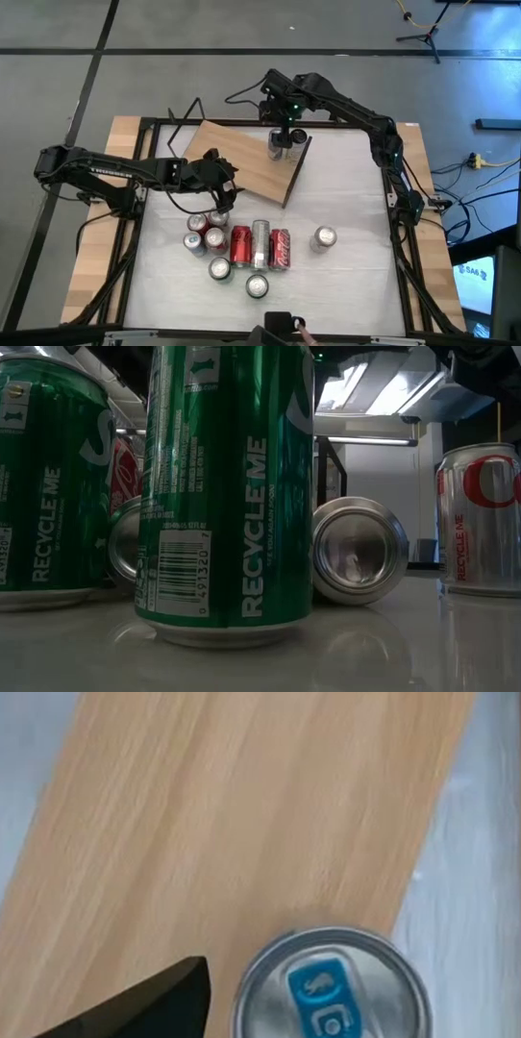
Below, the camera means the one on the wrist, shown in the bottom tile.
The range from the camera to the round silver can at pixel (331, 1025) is 12.0cm.
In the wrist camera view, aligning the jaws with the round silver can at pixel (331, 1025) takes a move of 1.0cm to the left and 1.5cm down.
